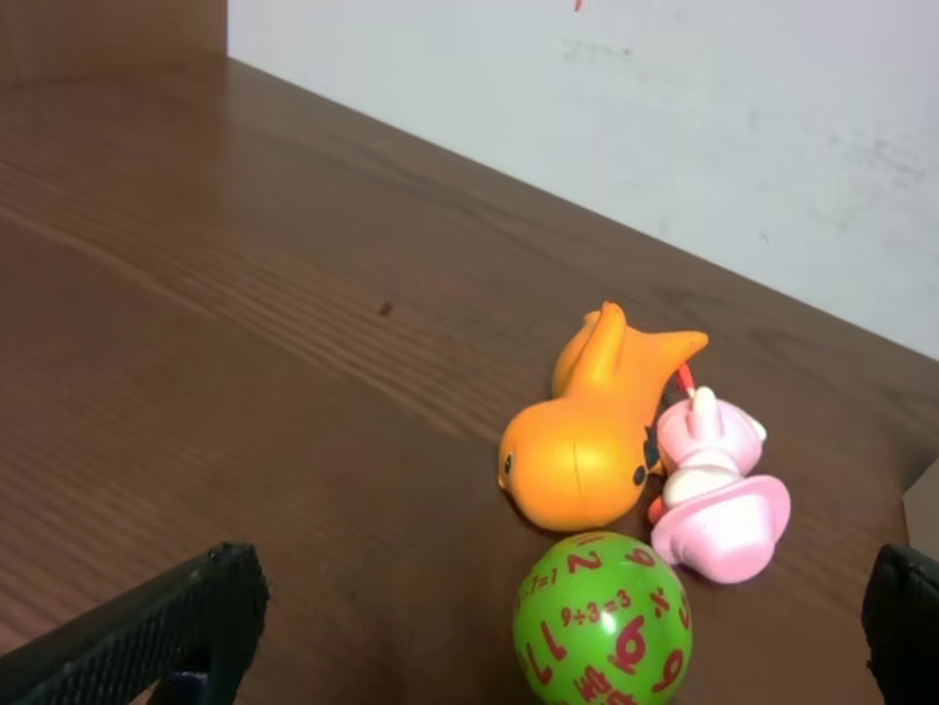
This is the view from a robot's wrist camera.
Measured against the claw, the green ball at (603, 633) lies right.
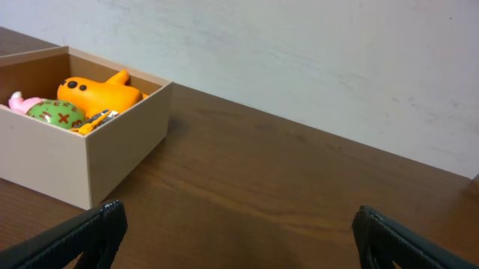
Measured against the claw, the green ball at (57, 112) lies left.
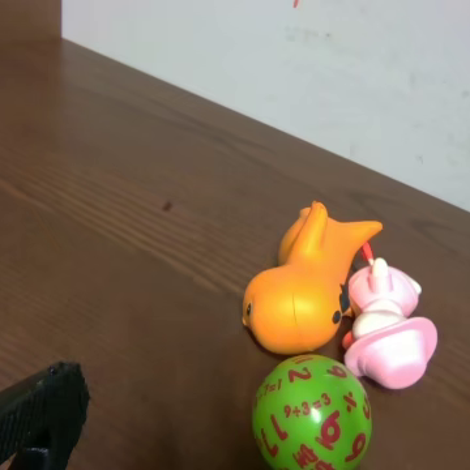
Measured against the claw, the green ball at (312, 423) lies right.
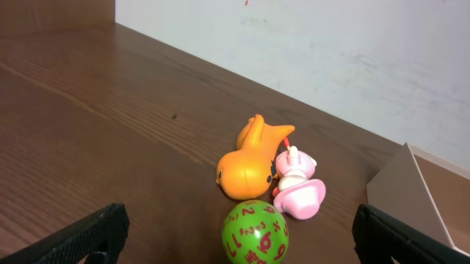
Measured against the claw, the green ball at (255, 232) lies right.
